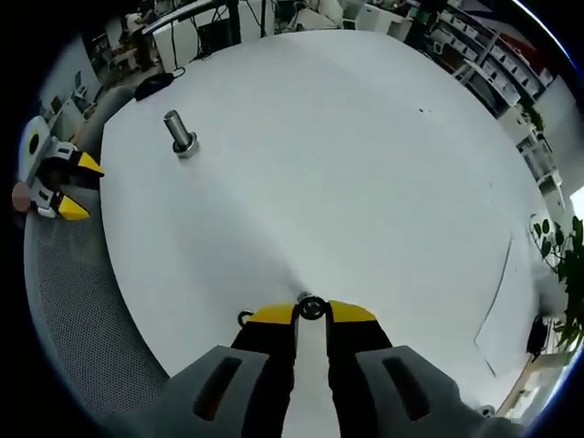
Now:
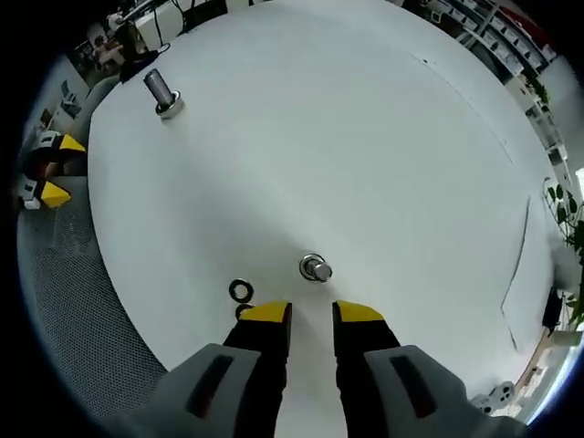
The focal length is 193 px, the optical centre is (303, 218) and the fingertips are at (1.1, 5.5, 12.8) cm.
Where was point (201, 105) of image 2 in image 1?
[215, 146]
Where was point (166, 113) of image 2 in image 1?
[183, 153]
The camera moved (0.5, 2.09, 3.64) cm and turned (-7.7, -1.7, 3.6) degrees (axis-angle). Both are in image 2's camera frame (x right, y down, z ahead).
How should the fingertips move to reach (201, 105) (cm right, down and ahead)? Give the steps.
Same point in image 1: (215, 146)
Lens distortion: too large to triangulate
Estimated depth ≈ 17.3 cm
Right of the camera ≈ -11.9 cm
Down from the camera ≈ -13.2 cm
From the fingertips = (right, down, depth) - fingertips = (-11.9, -13.2, 17.3) - (1.1, 5.5, 12.8) = (-13.0, -18.7, 4.5) cm
Is that point where the fingertips would close? no
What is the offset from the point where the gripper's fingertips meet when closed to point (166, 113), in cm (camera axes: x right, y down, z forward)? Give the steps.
Same point in image 1: (183, 153)
Lens distortion: too large to triangulate
Estimated depth ≈ 15.7 cm
Right of the camera ≈ -16.0 cm
Down from the camera ≈ -12.2 cm
From the fingertips = (right, down, depth) - fingertips = (-16.0, -12.2, 15.7) - (1.1, 5.5, 12.8) = (-17.1, -17.7, 2.9) cm
Is that point where the fingertips would close? no
